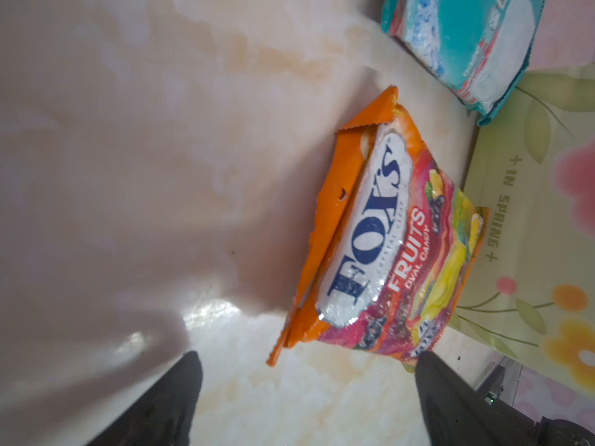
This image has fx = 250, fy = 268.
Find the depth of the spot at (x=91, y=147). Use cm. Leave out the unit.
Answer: 7.7
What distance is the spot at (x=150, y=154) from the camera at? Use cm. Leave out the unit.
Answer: 8.6
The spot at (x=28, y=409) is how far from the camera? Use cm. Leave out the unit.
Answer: 8.1
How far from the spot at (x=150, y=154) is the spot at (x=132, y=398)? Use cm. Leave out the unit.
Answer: 8.6
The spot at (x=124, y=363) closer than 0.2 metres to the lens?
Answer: yes
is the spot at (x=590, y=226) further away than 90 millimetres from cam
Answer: yes
